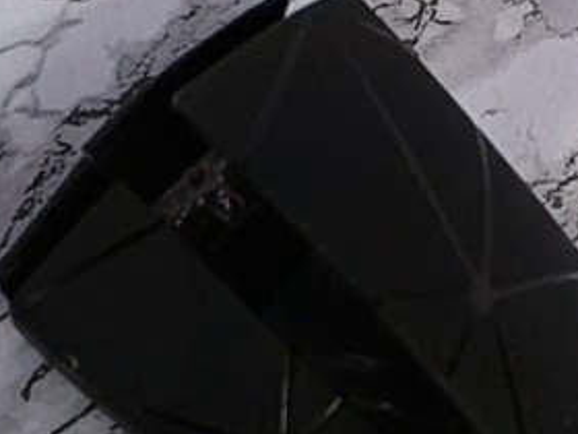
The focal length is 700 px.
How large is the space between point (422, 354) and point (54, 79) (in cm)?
7.2

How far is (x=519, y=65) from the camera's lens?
0.473ft

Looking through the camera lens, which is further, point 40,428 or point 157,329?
point 40,428

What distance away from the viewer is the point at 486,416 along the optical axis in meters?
0.070

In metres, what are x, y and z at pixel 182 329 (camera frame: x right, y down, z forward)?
(-0.011, 0.012, 0.073)

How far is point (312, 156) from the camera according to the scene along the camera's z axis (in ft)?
0.244

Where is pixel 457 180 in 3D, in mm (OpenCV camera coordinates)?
(20, -4, 81)

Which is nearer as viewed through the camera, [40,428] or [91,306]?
[91,306]

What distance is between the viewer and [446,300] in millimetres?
74

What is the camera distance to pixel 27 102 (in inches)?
4.09

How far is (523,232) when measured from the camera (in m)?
0.082

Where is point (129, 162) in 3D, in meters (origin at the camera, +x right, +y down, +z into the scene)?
(-0.018, -0.006, 0.077)

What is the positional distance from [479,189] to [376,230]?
0.052 feet

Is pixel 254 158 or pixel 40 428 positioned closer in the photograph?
pixel 254 158

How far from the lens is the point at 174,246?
2.84 inches

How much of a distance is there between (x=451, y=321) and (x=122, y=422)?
38 mm

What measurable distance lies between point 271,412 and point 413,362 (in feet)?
0.054

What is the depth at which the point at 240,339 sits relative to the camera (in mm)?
73

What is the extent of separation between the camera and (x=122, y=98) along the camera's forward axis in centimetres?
11.0

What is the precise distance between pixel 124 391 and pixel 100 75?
0.057 metres
